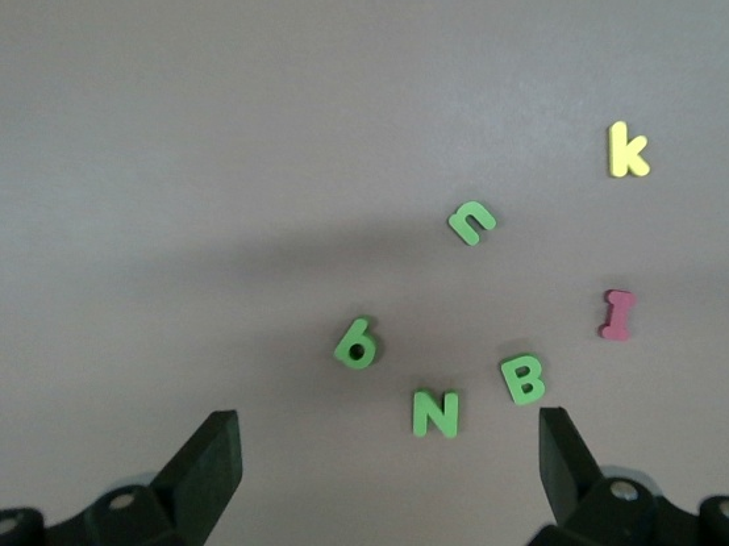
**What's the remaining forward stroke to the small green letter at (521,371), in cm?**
16.8 cm

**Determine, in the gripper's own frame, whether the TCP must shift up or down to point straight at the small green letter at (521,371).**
down

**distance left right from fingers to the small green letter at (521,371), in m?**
0.077 m to the right

